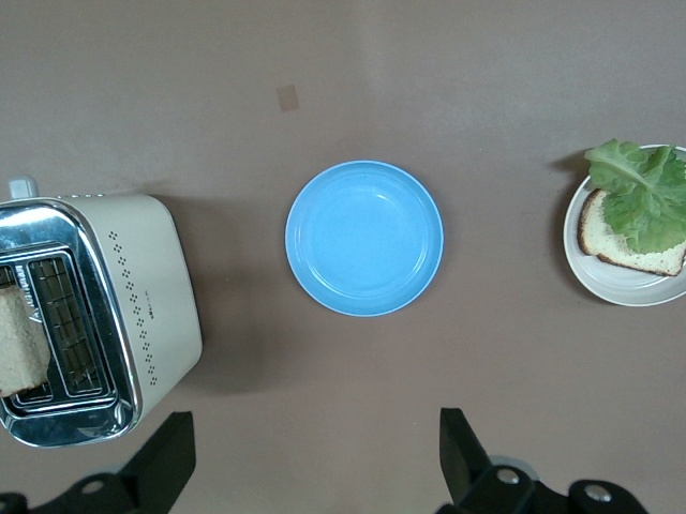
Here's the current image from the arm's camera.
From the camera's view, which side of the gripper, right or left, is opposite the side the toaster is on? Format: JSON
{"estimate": "right"}
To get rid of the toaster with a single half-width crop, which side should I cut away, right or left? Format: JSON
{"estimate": "left"}
